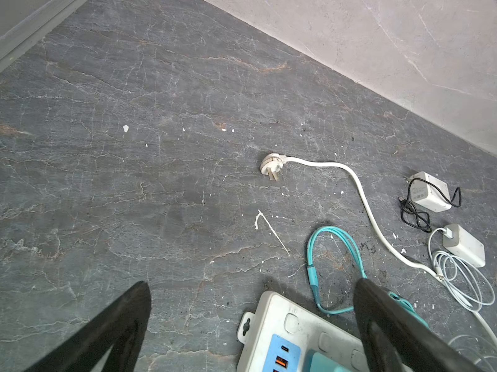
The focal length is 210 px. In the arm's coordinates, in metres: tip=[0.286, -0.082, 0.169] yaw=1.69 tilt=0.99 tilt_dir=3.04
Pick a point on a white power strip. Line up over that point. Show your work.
White power strip: at (301, 331)
Spot straight below the gripper: (204, 296)
Offset right in the picture ≈ 0.098 m
Offset up in the picture ≈ -0.030 m
Picture right, in the arm's axes = (cos(yaw), sin(yaw)) = (cos(1.69), sin(1.69)) = (-0.119, 0.993)
Picture up, in the arm's axes = (-sin(yaw), cos(yaw)) = (-0.993, -0.119)
Move = offset right × picture right + offset up × picture up = 0.098 × (-0.119, 0.993) + (-0.030) × (-0.993, -0.119) = (0.018, 0.101) m
New position = tip + move = (0.286, -0.082) + (0.018, 0.101) = (0.304, 0.019) m
Length of the move = √(0.018² + 0.101²) = 0.103 m
Lined up before the move (within 0.02 m)? 0.103 ≥ 0.02, so no
